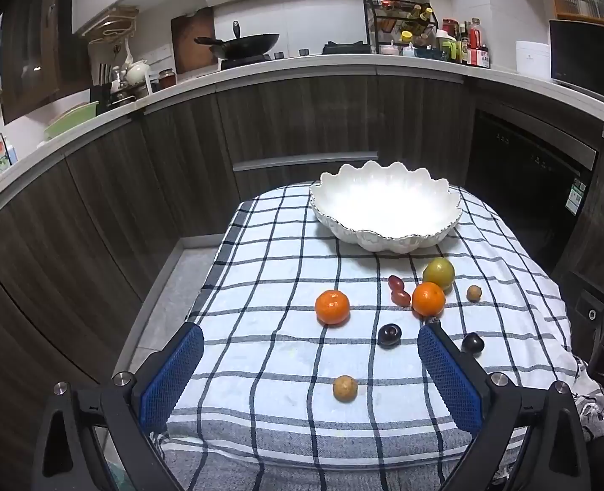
Relative to the camera, the spot at pixel 513,174 sits at a depth of 59.4 centimeters.
The estimated distance from the spot at pixel 494,273 to the spot at pixel 493,280 is 1.8 centimeters.
Going straight from the spot at pixel 136,289 to the spot at pixel 513,174 covers 139.8 centimeters.
